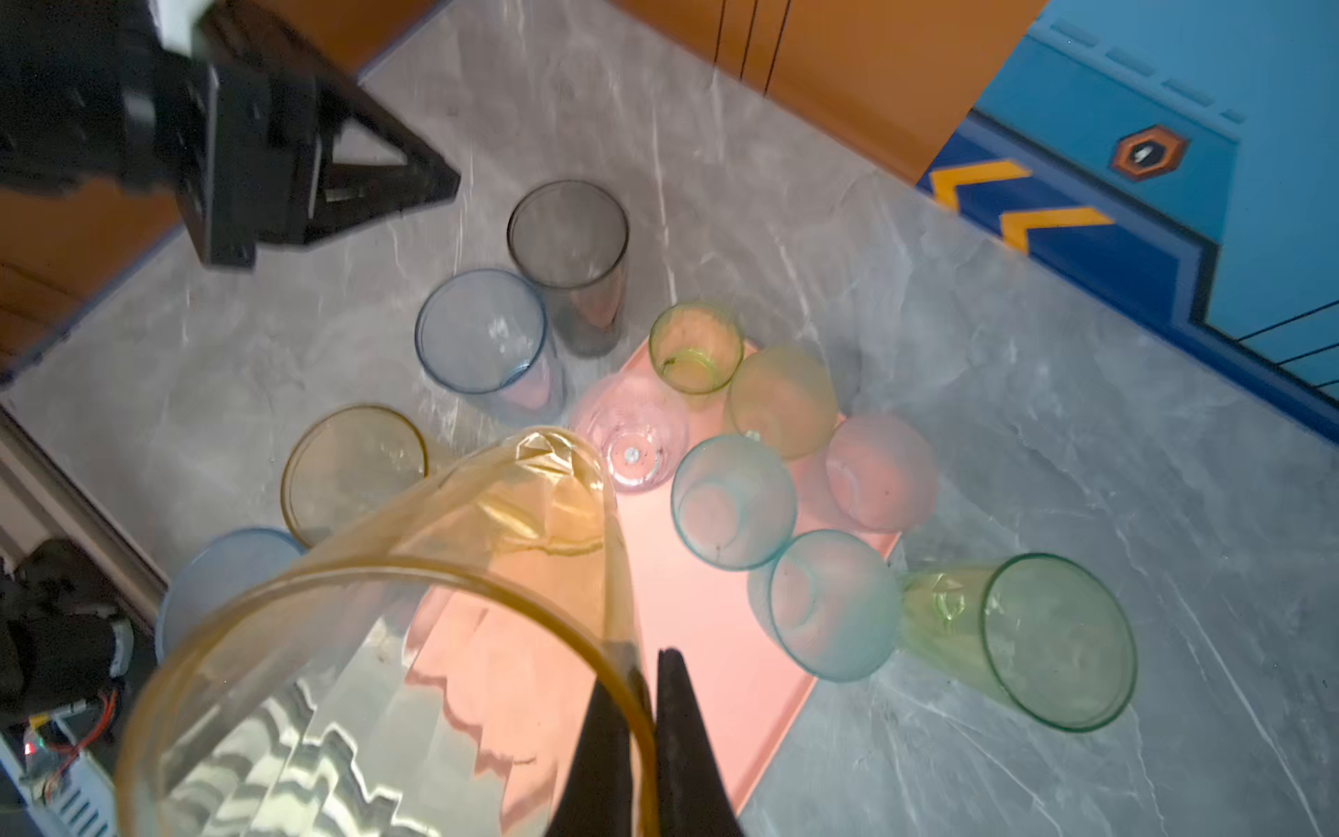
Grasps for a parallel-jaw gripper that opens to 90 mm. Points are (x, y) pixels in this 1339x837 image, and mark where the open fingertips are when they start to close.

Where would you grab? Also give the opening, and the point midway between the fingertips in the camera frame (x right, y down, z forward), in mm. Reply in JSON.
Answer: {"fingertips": [[729, 605], [806, 508]], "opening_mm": 81, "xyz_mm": [76, 91, 313]}

